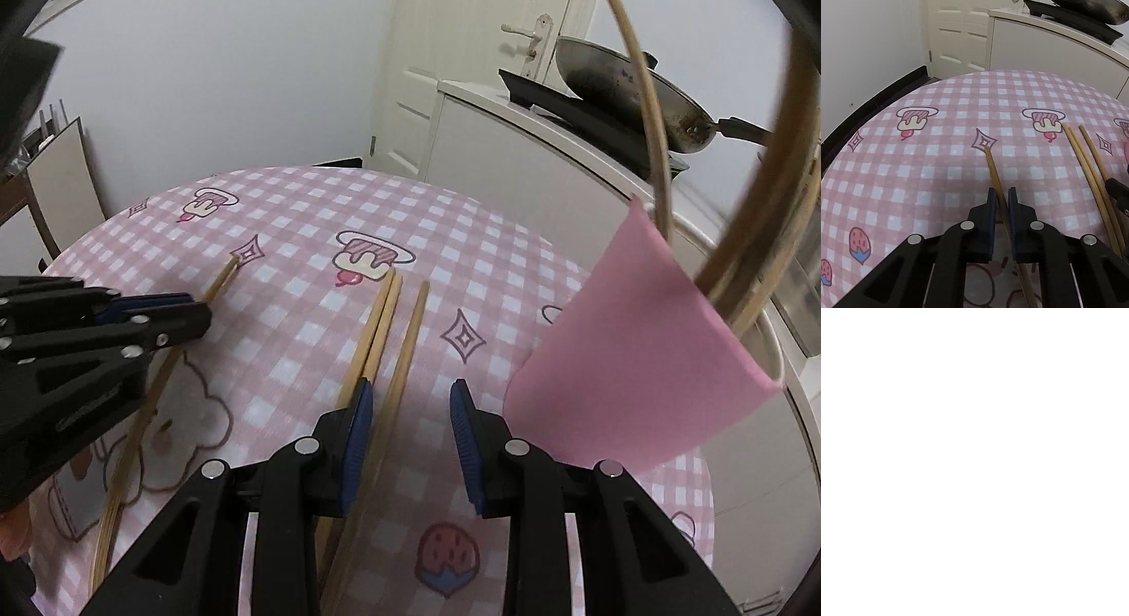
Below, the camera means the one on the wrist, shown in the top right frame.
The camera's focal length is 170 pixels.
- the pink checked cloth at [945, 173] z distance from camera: 6 in.
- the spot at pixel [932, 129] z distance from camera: 7 in.
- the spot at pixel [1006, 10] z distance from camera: 14 in.
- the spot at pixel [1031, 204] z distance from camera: 5 in.
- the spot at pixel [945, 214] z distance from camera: 5 in.
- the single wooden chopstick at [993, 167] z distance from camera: 6 in.
